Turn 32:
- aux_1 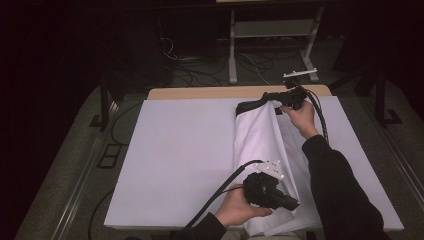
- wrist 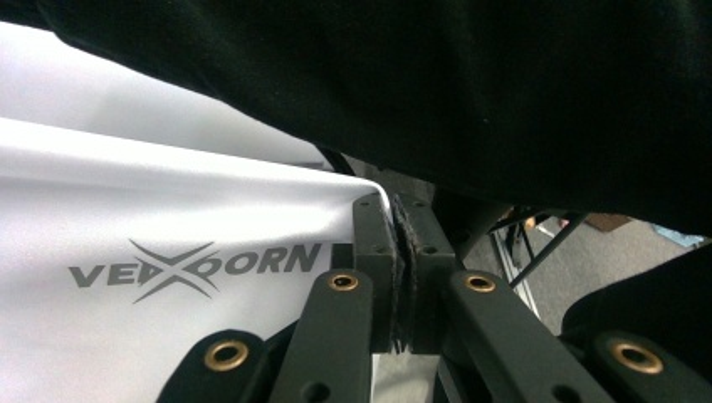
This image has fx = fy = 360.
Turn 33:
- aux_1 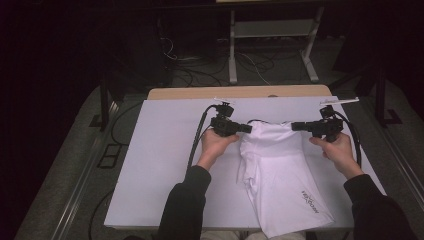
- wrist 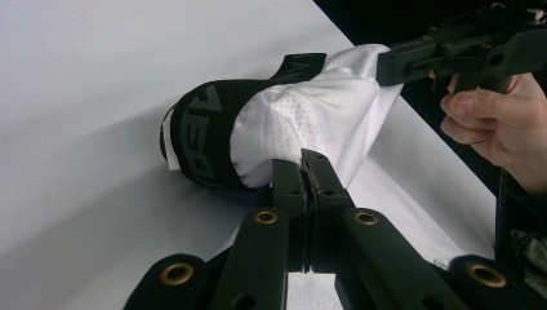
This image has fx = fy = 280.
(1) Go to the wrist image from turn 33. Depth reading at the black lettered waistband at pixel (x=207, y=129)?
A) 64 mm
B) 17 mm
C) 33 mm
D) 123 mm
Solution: D)
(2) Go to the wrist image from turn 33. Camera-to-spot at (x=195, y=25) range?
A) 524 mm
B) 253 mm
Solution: B)
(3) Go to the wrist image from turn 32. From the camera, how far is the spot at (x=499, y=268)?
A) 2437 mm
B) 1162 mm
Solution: B)
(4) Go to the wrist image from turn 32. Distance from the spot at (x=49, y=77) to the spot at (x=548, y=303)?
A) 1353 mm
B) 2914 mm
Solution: A)
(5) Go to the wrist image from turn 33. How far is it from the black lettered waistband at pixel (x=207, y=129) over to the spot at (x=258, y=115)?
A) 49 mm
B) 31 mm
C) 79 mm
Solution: B)
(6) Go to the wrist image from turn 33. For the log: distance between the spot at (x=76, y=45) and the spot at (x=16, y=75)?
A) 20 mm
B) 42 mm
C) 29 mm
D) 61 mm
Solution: B)
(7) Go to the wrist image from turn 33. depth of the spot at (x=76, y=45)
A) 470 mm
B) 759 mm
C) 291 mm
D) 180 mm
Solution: D)
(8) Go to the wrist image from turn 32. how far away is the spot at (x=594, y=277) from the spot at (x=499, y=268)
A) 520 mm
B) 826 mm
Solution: A)
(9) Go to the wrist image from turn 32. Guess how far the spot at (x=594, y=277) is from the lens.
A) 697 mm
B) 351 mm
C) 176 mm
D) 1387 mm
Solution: D)
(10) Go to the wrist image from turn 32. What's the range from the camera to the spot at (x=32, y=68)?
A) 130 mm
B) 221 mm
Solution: B)
